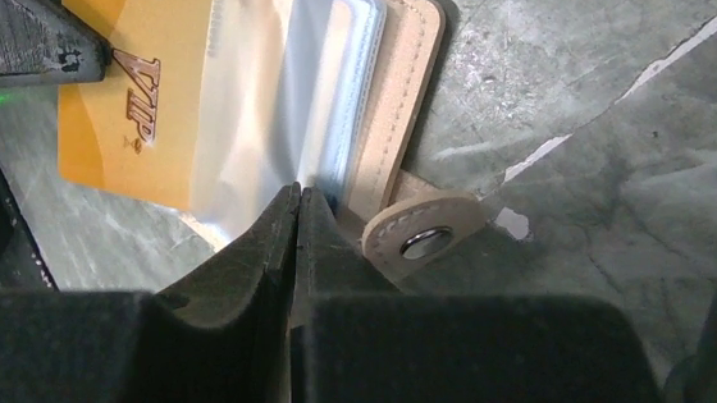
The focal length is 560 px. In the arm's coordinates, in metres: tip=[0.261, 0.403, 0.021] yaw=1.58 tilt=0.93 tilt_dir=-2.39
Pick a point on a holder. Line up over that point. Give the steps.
Holder: pixel (403, 79)
Spot straight below the gripper: (323, 190)
Error right in the picture: about 0.028 m
Error up in the picture: about 0.034 m
Picture right, in the arm's axes = (cos(yaw), sin(yaw)) = (cos(1.58), sin(1.58)) = (-0.009, 1.000)
Picture up, in the arm's axes = (-sin(yaw), cos(yaw)) = (-1.000, -0.009)
Move = error right * picture right + error up * picture up = 0.028 * (-0.009, 1.000) + 0.034 * (-1.000, -0.009) = (-0.034, 0.028) m
Goal = tip + move = (0.261, 0.403) + (-0.034, 0.028) = (0.227, 0.431) m
Length of the move = sqrt((-0.034)^2 + 0.028^2) = 0.044 m
Already lined up (within 0.02 m)? 0.044 >= 0.02, so no
